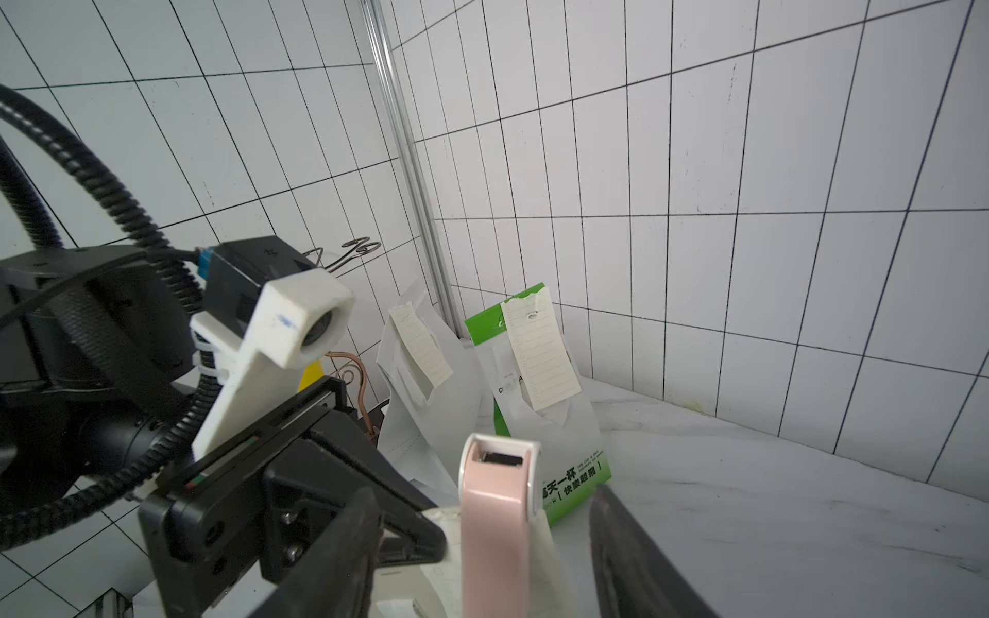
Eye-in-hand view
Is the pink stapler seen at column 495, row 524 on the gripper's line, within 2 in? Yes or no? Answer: yes
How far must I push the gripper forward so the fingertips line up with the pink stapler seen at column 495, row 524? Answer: 0.013 m
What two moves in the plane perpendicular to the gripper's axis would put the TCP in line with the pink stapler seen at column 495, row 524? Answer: 0.005 m to the right; 0.027 m down
